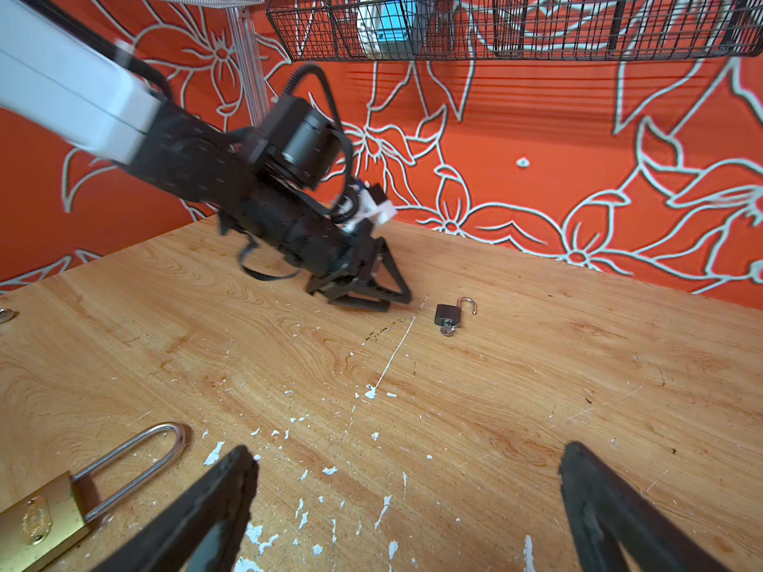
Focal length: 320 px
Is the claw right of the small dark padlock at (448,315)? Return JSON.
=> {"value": false}
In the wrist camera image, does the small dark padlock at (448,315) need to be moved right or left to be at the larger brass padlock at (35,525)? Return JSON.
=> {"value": "left"}
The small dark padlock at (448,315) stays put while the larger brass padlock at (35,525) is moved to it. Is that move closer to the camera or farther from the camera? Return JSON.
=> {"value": "farther"}
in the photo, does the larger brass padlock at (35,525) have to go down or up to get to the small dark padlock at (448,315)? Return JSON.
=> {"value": "up"}
